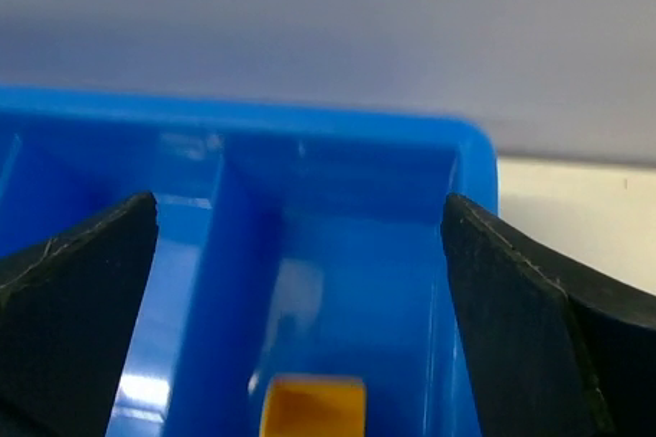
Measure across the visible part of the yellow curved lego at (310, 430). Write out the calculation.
Physical size ≈ 3.3 cm
Endpoints: (261, 430), (364, 430)
Size in the image = 364 - 261 = 103 px
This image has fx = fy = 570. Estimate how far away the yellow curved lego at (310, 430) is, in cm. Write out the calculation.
Distance = focal length × physical size / size in the image = 570 × 3.3 / 103 = 18.3 cm
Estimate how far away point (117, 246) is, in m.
0.123
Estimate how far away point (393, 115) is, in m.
0.177
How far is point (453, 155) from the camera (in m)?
0.176
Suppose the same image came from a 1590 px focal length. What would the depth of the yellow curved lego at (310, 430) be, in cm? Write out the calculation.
Distance = focal length × physical size / size in the image = 1590 × 3.3 / 103 = 50.9 cm
